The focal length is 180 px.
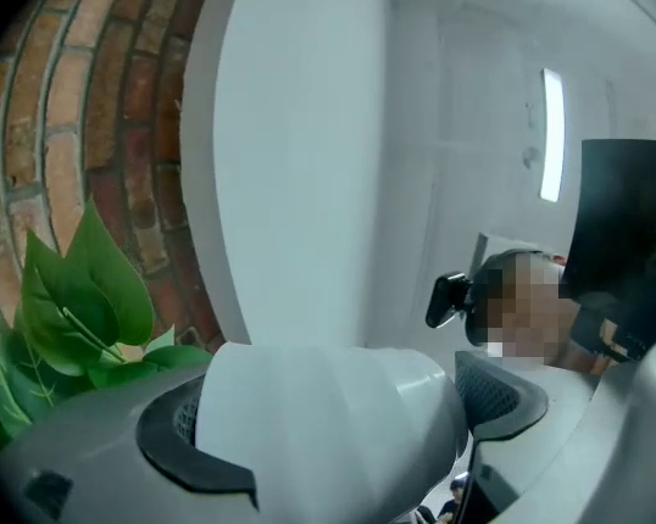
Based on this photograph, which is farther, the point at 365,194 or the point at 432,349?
the point at 432,349

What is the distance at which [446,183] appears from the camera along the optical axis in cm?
154.4

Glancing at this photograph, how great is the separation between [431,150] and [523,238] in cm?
141.0

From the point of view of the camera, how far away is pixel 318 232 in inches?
21.62

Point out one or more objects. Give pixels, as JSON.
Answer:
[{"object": "strip ceiling light", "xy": [552, 133]}]

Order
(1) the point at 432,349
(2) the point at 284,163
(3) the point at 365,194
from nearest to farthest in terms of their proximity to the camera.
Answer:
1. (2) the point at 284,163
2. (3) the point at 365,194
3. (1) the point at 432,349

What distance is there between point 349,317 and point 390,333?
148.5cm

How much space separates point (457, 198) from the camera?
1.547 metres

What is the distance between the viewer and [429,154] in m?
1.441

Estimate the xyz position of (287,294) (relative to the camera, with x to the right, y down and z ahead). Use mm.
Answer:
(-96, 75, 428)

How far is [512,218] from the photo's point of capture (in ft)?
4.469

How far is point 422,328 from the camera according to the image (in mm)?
2078

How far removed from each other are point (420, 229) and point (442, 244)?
0.333 meters

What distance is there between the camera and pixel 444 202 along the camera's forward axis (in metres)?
1.617

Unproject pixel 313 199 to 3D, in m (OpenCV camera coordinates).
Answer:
(-0.039, -0.168, 0.486)

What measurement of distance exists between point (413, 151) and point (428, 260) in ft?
3.684

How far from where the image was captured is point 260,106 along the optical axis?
0.819ft

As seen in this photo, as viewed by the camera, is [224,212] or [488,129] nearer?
[224,212]
